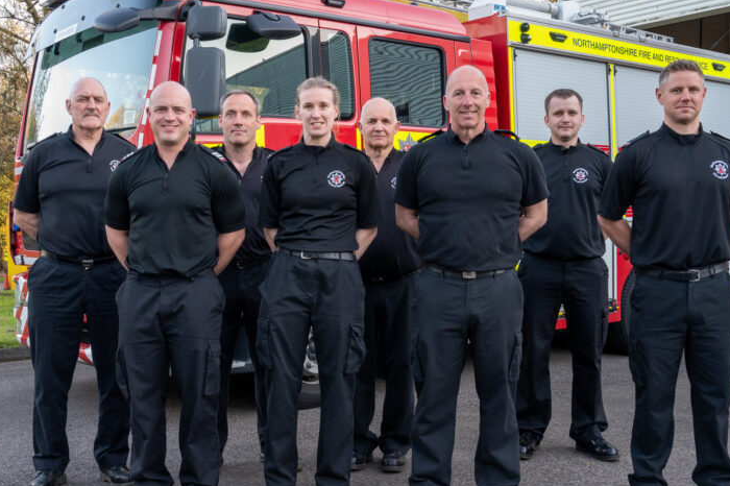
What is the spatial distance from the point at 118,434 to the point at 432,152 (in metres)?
2.17

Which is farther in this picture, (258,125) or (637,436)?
(258,125)

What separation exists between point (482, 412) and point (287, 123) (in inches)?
94.6

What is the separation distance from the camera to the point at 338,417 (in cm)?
396

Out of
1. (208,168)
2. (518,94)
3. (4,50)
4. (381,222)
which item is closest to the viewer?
(208,168)

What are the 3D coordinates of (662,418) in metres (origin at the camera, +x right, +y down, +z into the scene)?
(1.37, 0.81, 3.95)

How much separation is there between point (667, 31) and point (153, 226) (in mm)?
13786

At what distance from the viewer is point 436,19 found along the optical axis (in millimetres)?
6565

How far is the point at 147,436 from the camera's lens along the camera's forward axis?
390 centimetres

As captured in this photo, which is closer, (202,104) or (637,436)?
(637,436)

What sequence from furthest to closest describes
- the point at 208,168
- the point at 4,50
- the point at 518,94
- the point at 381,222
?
1. the point at 4,50
2. the point at 518,94
3. the point at 381,222
4. the point at 208,168

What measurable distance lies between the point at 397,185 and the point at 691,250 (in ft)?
4.54

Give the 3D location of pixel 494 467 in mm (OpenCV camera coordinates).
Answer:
(583, 1007, 3868)

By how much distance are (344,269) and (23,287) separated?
3.07 metres

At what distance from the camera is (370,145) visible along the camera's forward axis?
186 inches

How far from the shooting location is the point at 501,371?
152 inches

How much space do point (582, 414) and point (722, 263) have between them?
56.9 inches

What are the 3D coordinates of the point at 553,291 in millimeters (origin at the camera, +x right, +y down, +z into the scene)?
(1104, 284, 5019)

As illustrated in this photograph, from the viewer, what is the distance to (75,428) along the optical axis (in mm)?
5629

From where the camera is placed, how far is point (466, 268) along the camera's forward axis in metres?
3.84

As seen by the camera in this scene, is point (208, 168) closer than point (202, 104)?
Yes

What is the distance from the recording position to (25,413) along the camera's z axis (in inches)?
240

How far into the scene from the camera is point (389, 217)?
4.64 meters
